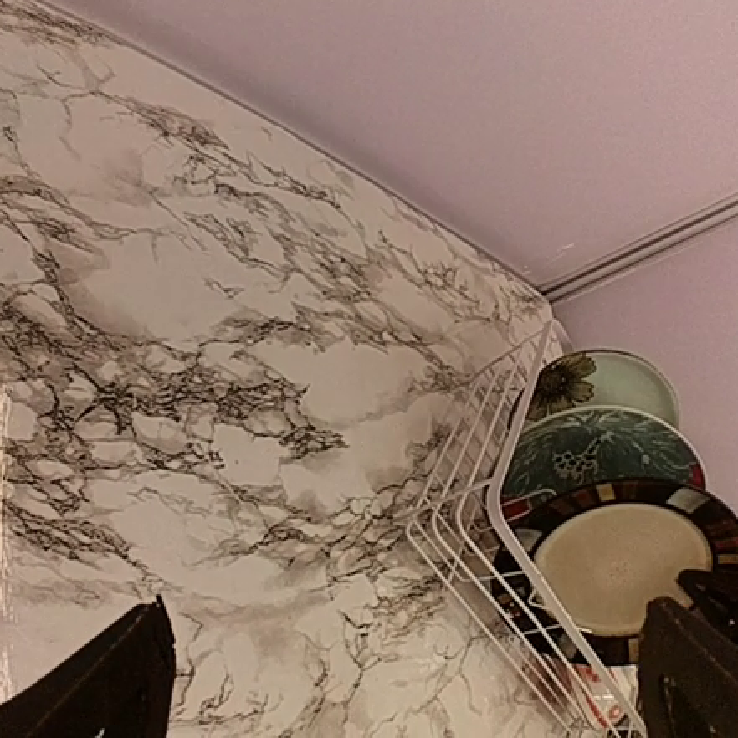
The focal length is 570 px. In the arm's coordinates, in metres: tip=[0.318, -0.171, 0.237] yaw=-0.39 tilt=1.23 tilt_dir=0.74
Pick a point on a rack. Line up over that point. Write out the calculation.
Rack: pixel (457, 521)
Where the gripper would land: (46, 629)
Gap right in the image ≈ 0.344 m
Gap up in the image ≈ 0.141 m
Image right, in the arm's axes = (cos(yaw), sin(yaw)) = (cos(-0.39), sin(-0.39)) = (0.925, -0.380)
Image up, in the arm's axes = (-sin(yaw), cos(yaw)) = (0.380, 0.925)
Move = gap right * image right + gap up * image up = 0.344 * (0.925, -0.380) + 0.141 * (0.380, 0.925) = (0.372, 0.000) m
New position = tip + move = (0.318, -0.171) + (0.372, 0.000) = (0.690, -0.171) m
Length of the move = sqrt(0.372^2 + 0.000^2) = 0.372 m
Lined up to begin with (within 0.02 m)? 0.372 >= 0.02, so no
